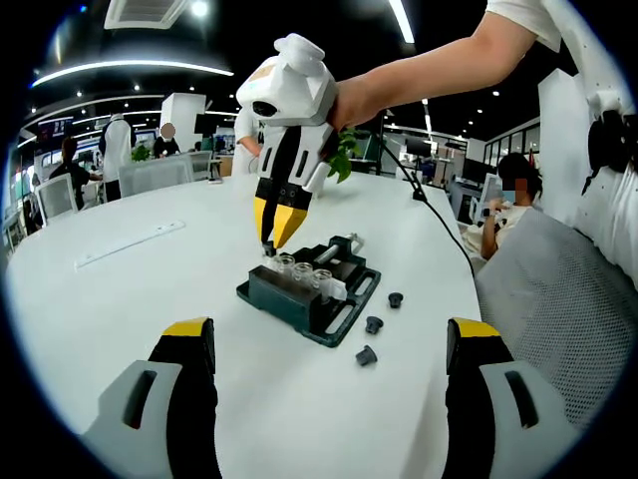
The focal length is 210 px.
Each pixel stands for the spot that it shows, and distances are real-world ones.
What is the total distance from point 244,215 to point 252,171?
107.2cm

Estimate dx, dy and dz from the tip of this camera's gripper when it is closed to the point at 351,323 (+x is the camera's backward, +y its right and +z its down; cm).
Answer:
(-9.0, 2.2, 3.7)

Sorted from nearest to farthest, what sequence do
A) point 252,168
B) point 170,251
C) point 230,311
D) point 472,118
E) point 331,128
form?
point 331,128
point 230,311
point 170,251
point 252,168
point 472,118

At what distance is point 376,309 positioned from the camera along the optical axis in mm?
233

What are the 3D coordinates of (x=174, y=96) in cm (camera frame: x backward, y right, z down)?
(-329.5, -370.0, -329.2)

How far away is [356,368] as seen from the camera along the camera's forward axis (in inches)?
6.09

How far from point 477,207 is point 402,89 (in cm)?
208.5

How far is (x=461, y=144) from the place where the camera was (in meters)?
5.167

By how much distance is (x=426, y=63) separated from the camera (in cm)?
16.8

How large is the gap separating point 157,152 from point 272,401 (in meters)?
3.996

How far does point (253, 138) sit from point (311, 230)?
1.203 meters

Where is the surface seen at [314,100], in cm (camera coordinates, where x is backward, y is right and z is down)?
(-15.2, -1.1, -11.0)

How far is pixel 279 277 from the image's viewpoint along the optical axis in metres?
0.203

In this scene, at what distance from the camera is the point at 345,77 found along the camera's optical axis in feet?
11.623

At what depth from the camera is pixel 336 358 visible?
0.165m

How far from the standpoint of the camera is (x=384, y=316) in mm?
222

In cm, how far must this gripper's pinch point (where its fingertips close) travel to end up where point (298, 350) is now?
8.0

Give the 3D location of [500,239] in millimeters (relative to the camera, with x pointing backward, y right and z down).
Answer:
(-693, 760, 31)

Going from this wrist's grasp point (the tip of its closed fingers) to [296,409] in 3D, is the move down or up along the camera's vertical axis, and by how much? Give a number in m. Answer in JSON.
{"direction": "down", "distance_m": 0.072}

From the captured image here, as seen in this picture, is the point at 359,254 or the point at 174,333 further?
the point at 359,254

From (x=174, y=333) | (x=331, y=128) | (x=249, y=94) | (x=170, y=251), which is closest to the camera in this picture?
(x=174, y=333)

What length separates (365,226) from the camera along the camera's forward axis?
51.5 centimetres

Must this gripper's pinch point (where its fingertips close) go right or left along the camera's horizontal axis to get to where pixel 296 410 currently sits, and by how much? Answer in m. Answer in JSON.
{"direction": "left", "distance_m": 0.026}

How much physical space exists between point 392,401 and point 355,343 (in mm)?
72

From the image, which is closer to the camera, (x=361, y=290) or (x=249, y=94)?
(x=249, y=94)

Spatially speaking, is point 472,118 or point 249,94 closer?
point 249,94

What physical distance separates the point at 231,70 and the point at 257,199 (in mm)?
4515
